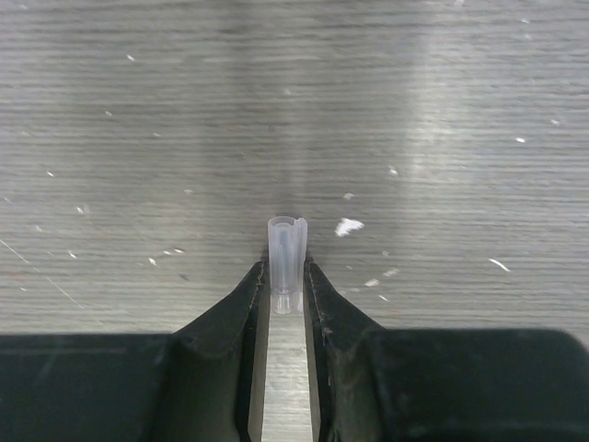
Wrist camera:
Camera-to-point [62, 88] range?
Approximately 12.5cm.
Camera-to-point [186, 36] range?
Approximately 11.6cm.
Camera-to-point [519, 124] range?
Approximately 12.4cm.
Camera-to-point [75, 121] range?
Approximately 12.9cm.
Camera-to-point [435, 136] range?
Approximately 12.6cm.
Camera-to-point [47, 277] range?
Approximately 15.8cm.
